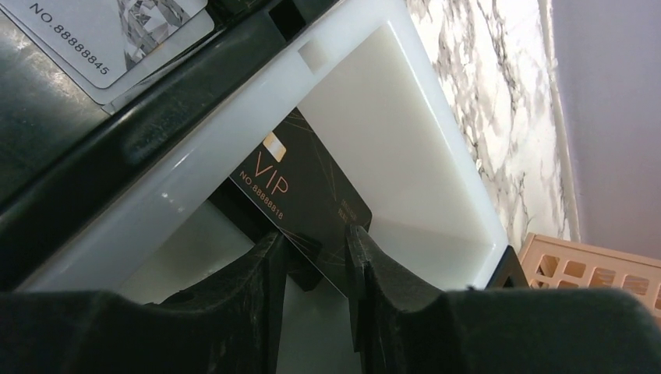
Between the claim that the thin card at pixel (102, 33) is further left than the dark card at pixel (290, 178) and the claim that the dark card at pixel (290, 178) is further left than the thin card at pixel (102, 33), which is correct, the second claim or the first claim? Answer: The first claim.
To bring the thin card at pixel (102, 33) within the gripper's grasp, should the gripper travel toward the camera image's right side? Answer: No.
